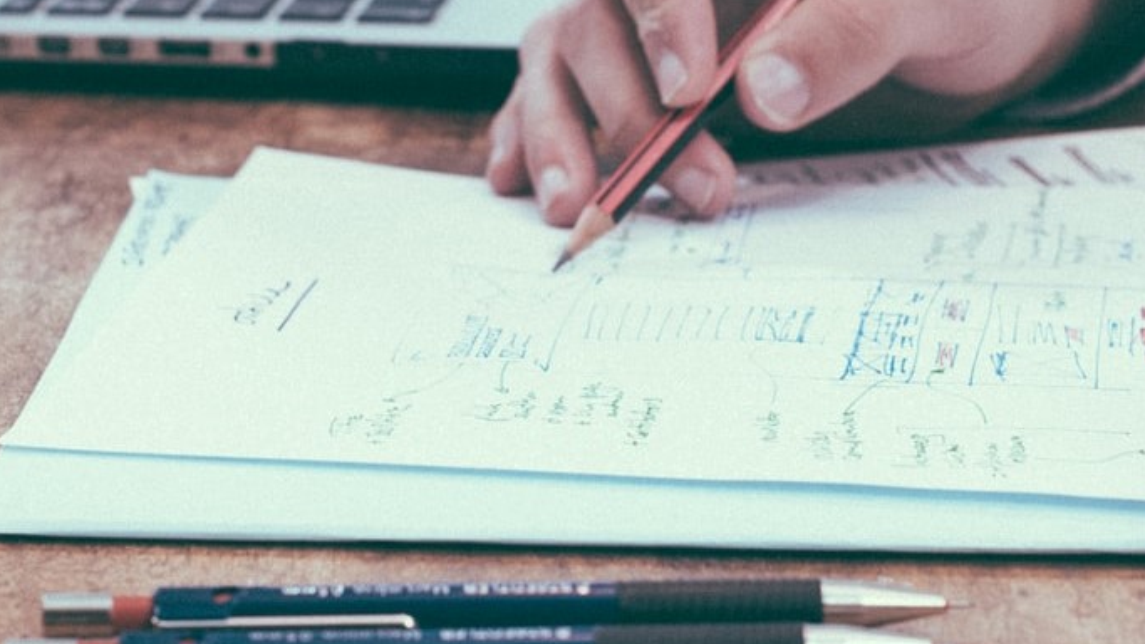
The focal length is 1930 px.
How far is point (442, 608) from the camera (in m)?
0.403
